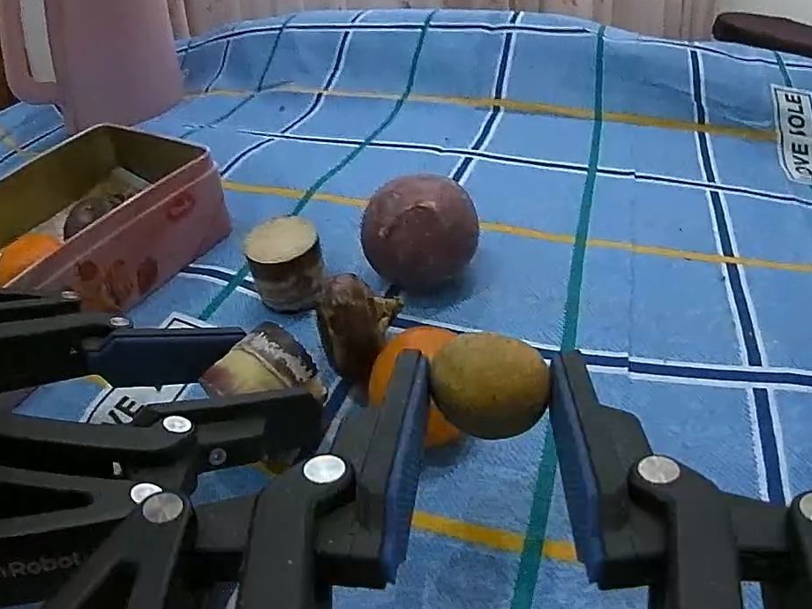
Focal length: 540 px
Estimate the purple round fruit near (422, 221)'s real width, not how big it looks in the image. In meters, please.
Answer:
0.05 m
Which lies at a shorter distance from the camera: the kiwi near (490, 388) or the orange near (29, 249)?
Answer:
The kiwi
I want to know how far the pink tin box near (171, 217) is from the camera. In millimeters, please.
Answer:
237 mm
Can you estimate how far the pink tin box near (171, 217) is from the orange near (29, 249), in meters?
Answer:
0.08 m
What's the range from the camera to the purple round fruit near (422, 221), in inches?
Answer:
8 in
